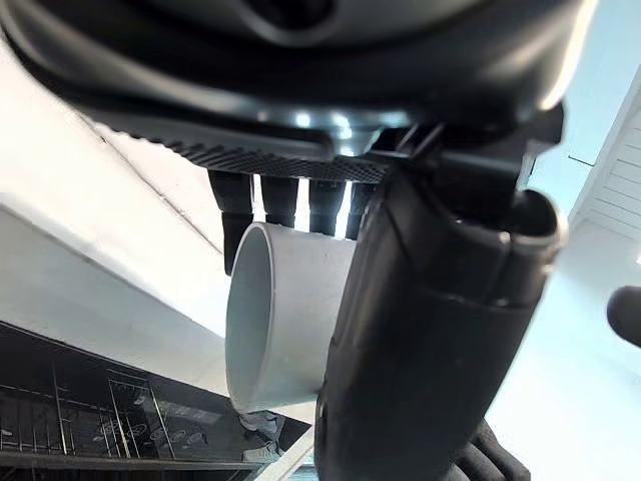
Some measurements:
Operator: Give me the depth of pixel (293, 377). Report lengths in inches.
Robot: I'd say 5 inches.
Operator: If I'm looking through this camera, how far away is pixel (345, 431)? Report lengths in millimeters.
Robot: That's 70 millimeters.
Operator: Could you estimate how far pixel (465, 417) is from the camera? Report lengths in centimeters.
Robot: 6 centimeters.
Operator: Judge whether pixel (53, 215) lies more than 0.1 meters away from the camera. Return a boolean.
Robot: true
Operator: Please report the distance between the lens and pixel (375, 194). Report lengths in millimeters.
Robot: Depth: 64 millimeters.
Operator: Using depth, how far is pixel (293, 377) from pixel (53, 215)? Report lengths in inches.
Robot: roughly 6 inches
